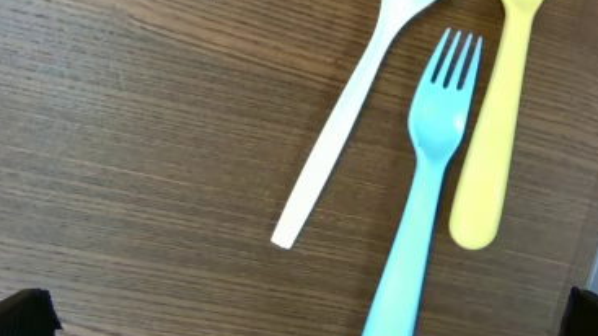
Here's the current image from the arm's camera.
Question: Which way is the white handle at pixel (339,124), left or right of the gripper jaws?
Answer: Right.

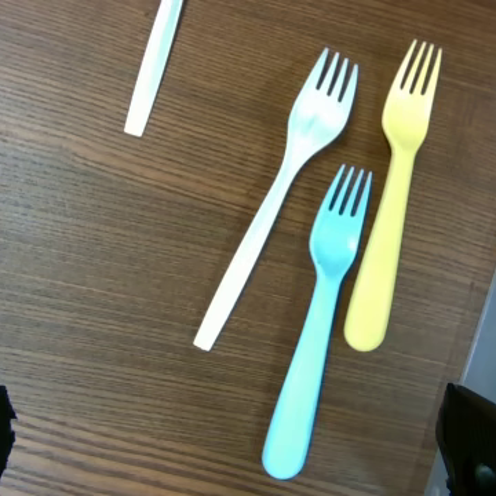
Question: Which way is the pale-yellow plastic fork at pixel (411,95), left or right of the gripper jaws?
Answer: Right.

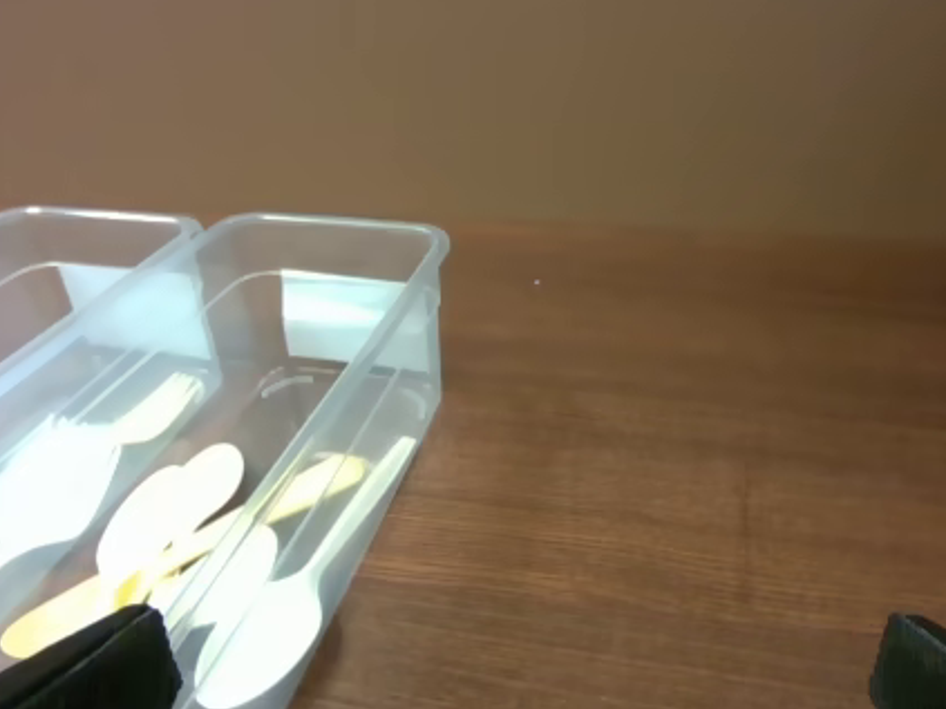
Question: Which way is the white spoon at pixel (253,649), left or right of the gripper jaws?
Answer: Left.

